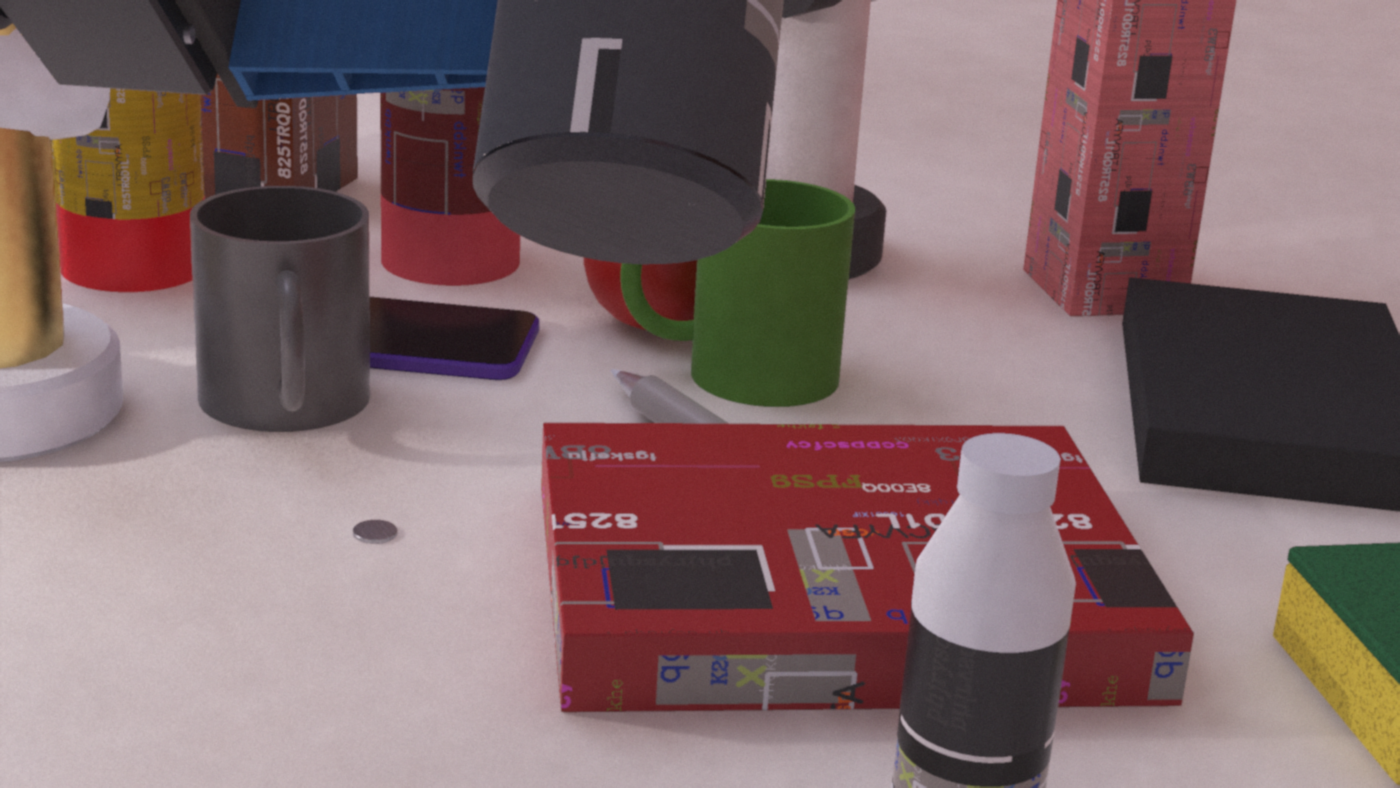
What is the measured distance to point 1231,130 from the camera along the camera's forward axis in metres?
1.495

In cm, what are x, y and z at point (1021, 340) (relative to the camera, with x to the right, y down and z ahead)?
(16.8, -2.8, 110.8)

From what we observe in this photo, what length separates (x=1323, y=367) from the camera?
1.023 m

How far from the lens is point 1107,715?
2.545 ft

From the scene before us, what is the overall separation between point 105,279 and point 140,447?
0.192 metres

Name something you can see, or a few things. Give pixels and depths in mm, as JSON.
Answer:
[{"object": "box", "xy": [1264, 393], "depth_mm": 989}, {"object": "coin", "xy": [374, 531], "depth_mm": 869}]

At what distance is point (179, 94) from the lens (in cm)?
107.5

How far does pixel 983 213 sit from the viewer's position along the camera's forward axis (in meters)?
1.295

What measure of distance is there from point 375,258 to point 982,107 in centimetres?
53.1

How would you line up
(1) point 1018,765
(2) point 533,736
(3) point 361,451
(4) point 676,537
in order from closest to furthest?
(1) point 1018,765, (2) point 533,736, (4) point 676,537, (3) point 361,451

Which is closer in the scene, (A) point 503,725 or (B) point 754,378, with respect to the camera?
(A) point 503,725

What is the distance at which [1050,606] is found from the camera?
0.650m

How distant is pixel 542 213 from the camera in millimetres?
484

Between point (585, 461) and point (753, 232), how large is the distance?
0.164m

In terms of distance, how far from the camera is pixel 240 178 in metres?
1.218

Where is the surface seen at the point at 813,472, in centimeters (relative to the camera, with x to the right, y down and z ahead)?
(4.7, 3.2, 87.4)

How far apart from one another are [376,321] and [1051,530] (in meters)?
0.494

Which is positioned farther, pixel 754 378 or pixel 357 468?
pixel 754 378
